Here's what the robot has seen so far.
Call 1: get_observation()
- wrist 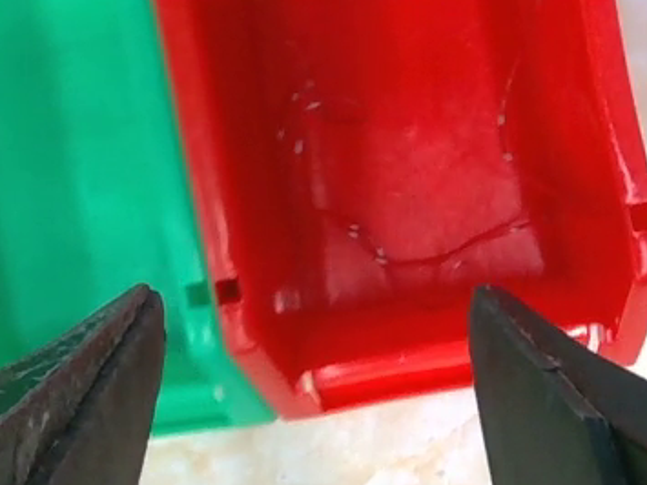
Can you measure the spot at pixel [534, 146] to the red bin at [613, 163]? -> The red bin at [613, 163] lies at a distance from the spot at pixel [534, 146] of about 72 mm.
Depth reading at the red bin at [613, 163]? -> By my estimate, the red bin at [613, 163] is 205 mm from the camera.
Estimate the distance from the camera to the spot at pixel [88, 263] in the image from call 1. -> The range from the camera to the spot at pixel [88, 263] in the image from call 1 is 307 mm.
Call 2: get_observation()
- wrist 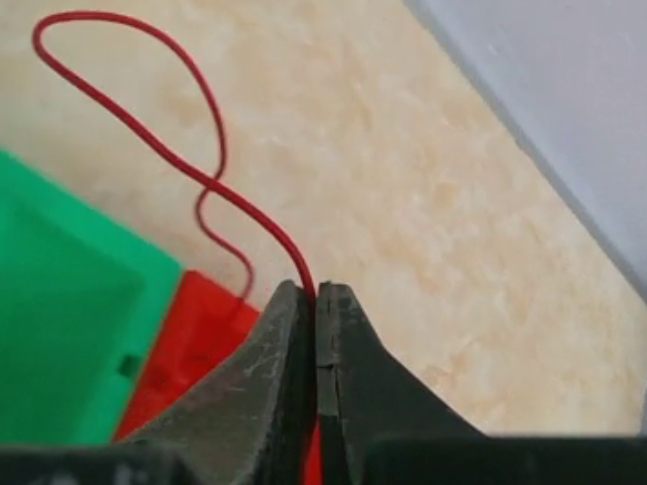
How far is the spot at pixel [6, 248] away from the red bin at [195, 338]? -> The actual distance between the spot at pixel [6, 248] and the red bin at [195, 338] is close to 66 mm.
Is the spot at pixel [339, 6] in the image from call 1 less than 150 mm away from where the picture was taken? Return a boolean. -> false
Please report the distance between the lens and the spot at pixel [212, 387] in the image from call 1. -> From the lens, the spot at pixel [212, 387] in the image from call 1 is about 262 mm away.
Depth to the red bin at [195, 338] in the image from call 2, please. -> From the lens, the red bin at [195, 338] in the image from call 2 is about 244 mm away.
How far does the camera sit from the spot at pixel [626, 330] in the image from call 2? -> By my estimate, the spot at pixel [626, 330] in the image from call 2 is 607 mm from the camera.
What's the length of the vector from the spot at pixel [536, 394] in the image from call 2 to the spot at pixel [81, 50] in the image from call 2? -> The real-world distance between the spot at pixel [536, 394] in the image from call 2 and the spot at pixel [81, 50] in the image from call 2 is approximately 355 mm.
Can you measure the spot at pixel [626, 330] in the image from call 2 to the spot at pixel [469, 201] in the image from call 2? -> Between the spot at pixel [626, 330] in the image from call 2 and the spot at pixel [469, 201] in the image from call 2, the distance is 212 mm.
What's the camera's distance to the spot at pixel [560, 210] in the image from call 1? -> The distance from the camera to the spot at pixel [560, 210] in the image from call 1 is 269 mm.
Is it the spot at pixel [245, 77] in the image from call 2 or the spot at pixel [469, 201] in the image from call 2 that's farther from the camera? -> Of the spot at pixel [245, 77] in the image from call 2 and the spot at pixel [469, 201] in the image from call 2, the camera is farther from the spot at pixel [469, 201] in the image from call 2.
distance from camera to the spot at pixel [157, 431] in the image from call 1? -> The camera is separated from the spot at pixel [157, 431] in the image from call 1 by 277 mm.
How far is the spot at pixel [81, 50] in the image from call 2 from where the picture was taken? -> The camera is separated from the spot at pixel [81, 50] in the image from call 2 by 311 mm.
